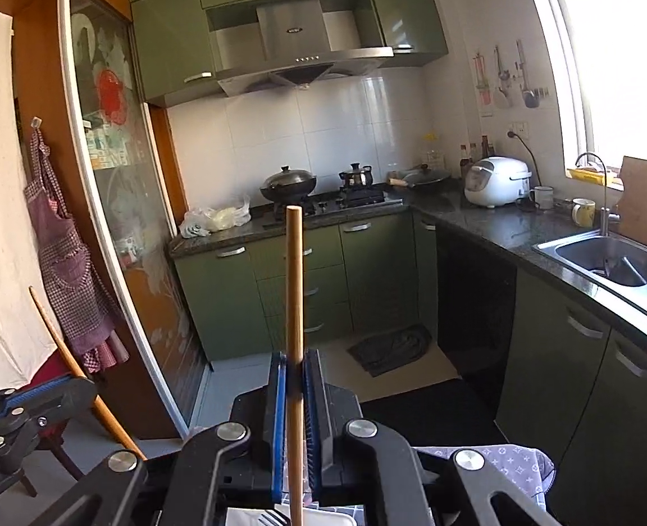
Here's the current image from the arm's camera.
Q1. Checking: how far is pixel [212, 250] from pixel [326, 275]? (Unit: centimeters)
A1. about 61.1 cm

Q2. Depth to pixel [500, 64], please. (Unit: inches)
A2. about 54.9 in

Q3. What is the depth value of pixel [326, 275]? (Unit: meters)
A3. about 1.842 m

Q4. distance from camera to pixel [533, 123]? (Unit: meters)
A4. about 1.332 m

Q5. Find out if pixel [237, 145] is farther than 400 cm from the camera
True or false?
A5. false

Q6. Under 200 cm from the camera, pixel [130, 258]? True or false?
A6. true

